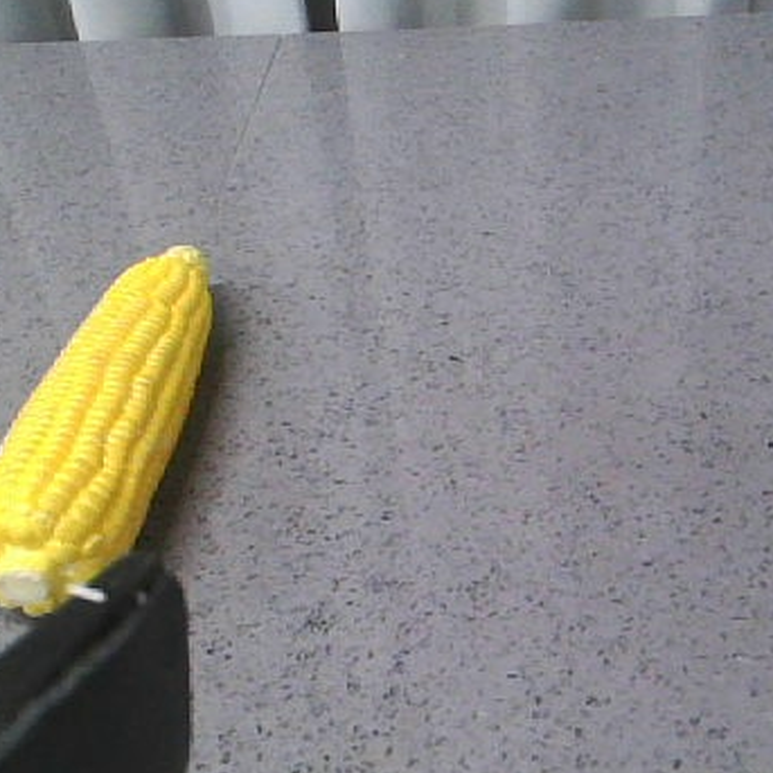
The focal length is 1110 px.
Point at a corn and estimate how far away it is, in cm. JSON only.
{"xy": [55, 505], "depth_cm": 31.7}
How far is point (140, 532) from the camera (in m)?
0.37
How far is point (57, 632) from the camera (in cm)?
9.4
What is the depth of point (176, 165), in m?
0.58
